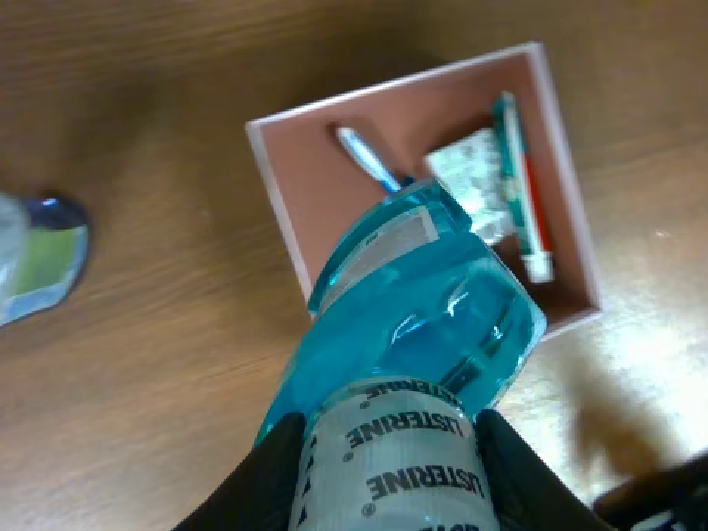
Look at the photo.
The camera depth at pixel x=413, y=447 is 0.075 m.
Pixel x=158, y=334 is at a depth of 0.376 m.
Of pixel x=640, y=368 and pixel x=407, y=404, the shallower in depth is pixel x=407, y=404.
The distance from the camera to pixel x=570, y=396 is 0.427 m.
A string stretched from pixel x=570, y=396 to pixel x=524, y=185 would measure 0.212 m.
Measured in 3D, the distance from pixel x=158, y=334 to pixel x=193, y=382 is 0.046 m.
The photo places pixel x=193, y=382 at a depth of 0.382 m.
